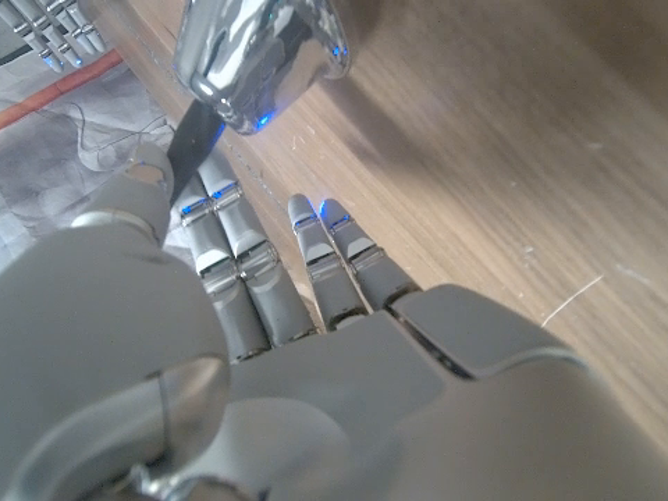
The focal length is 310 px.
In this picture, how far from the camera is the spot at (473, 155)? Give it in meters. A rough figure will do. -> The depth is 0.15 meters.
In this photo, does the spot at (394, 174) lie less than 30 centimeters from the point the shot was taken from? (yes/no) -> yes
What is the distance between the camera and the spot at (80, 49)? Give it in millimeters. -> Approximately 371 millimeters.
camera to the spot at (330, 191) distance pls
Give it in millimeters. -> Around 282 millimeters.
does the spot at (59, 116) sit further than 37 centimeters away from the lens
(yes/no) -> yes
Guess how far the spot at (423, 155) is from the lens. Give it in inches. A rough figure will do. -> Close to 7 inches.
